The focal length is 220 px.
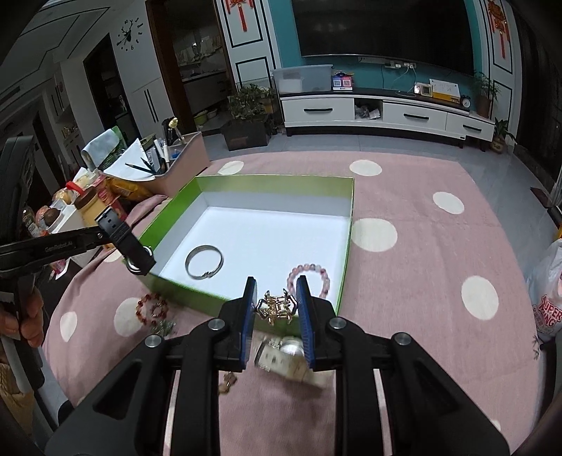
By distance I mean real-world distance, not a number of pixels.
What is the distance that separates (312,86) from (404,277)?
171.8cm

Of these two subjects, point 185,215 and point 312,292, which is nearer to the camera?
point 312,292

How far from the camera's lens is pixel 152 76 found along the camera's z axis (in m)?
1.814

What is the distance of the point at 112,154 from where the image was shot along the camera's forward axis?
0.514 meters

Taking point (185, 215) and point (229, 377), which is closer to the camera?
point (229, 377)

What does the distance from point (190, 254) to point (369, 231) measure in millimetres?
278

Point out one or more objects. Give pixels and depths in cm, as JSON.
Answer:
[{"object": "pink dotted tablecloth", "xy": [421, 281], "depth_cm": 22.4}, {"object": "small gold clasp-like ornament", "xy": [276, 309], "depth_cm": 12.5}]

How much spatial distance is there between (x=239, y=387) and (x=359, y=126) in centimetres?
186.3

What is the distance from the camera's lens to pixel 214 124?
2747 millimetres

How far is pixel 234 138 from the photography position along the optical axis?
1.751m

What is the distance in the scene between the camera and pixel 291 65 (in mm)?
1578

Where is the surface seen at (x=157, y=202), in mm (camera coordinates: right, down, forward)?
(-292, -61, 464)

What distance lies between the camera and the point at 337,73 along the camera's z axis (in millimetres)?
1436

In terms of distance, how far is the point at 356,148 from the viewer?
1.474m

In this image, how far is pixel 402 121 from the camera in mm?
1405

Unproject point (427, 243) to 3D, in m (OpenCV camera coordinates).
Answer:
(0.221, 0.023, 0.263)

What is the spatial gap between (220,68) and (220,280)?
13.602 feet

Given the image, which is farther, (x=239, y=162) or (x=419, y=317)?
(x=239, y=162)
